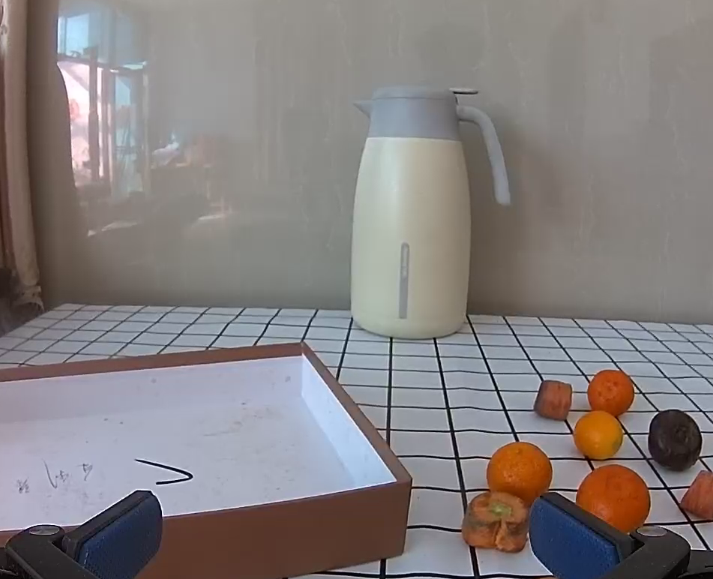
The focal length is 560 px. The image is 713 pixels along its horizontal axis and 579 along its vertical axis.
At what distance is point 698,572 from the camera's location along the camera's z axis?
0.073m

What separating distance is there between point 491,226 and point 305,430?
423 mm

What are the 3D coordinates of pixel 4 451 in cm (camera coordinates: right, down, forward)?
(-25.4, 10.9, 33.4)

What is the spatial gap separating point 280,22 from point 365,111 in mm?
202

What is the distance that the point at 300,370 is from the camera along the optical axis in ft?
1.438

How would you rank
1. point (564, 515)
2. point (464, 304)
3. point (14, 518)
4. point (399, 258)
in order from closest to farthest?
point (564, 515), point (14, 518), point (399, 258), point (464, 304)

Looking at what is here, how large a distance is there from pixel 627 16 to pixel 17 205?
893 mm

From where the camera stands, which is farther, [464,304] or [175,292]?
[175,292]

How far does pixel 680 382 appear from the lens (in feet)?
1.600

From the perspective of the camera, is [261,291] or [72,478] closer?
[72,478]

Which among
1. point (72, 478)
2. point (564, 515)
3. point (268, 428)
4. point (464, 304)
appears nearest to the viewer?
point (564, 515)

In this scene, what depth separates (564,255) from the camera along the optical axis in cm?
70.7

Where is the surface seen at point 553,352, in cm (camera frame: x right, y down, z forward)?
(21.0, 6.3, 56.9)

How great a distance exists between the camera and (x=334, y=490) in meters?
0.321

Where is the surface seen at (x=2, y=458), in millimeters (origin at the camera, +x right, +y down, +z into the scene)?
(-250, 111, 324)

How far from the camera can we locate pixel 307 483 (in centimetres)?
32.5

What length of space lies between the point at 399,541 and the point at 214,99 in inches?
24.51

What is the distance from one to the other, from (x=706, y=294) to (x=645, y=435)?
43.2cm

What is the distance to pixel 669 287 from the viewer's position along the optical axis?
27.60 inches

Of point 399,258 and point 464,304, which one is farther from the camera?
point 464,304

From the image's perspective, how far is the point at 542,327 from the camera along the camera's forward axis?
2.146 ft

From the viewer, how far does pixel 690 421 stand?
0.337 metres

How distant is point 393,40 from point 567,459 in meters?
0.548
